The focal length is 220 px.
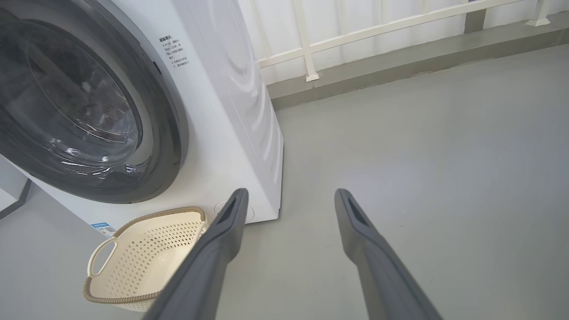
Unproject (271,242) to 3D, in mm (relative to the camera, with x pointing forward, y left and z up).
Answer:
(554, 36, -207)

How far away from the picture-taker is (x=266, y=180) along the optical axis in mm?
547

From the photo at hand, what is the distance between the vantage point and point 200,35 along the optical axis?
1.149 ft

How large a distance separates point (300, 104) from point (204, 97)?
32.83 inches

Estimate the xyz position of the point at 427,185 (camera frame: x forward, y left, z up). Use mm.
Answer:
(547, -360, -60)

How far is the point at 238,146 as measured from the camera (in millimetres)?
437

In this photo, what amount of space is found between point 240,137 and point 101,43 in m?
0.253

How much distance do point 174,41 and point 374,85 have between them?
99.3 centimetres

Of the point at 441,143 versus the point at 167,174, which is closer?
the point at 167,174

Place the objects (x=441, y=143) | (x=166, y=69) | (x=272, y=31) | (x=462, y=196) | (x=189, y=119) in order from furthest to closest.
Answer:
(x=272, y=31) → (x=441, y=143) → (x=462, y=196) → (x=189, y=119) → (x=166, y=69)

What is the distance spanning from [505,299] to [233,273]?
0.514m

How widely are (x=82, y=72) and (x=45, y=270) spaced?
0.846 meters

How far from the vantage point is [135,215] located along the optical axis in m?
0.588

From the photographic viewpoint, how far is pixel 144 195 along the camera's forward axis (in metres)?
0.480

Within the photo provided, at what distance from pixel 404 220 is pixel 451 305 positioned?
0.178m

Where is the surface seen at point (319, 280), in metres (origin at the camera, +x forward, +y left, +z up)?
(0.446, -0.069, -0.245)

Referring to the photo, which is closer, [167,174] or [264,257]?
[167,174]

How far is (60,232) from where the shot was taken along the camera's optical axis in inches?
35.07

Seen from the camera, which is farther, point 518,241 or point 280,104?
point 280,104

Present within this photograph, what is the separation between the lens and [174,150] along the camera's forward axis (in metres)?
0.396

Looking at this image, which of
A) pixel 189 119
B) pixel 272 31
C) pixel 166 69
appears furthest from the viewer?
pixel 272 31

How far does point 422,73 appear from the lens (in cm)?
102.7

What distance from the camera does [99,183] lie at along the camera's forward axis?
1.563 feet
